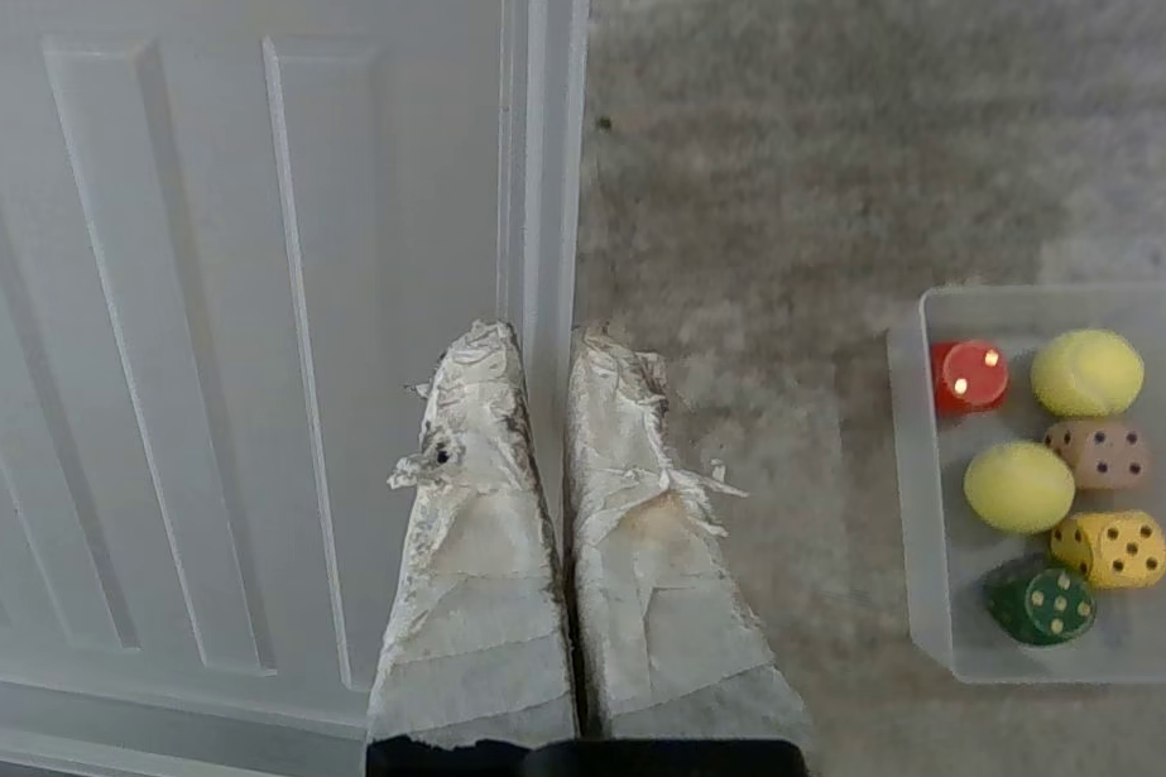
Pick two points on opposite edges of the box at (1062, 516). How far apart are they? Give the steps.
True size ~ 27.3 cm
Edges: (1044, 287), (1075, 681)
Apparent size = sqrt((1075 - 1044)**2 + (681 - 287)**2) = 395 px
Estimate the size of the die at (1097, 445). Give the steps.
True size ~ 4.9 cm
Edges: (1097, 420), (1097, 489)
Apparent size = 489 - 420 = 69 px
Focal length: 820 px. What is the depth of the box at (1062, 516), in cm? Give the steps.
Depth = focal length * true size / apparent size = 820 * 27.3 / 395 = 56.7 cm
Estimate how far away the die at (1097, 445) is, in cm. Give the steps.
Depth = focal length * true size / apparent size = 820 * 4.9 / 69 = 58.2 cm
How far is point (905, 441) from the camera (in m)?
0.603
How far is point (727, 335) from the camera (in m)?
0.648
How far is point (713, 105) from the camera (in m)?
0.676
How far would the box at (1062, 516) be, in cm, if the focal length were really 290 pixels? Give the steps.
Depth = focal length * true size / apparent size = 290 * 27.3 / 395 = 20.0 cm
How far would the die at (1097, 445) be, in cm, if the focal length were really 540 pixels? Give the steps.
Depth = focal length * true size / apparent size = 540 * 4.9 / 69 = 38.3 cm
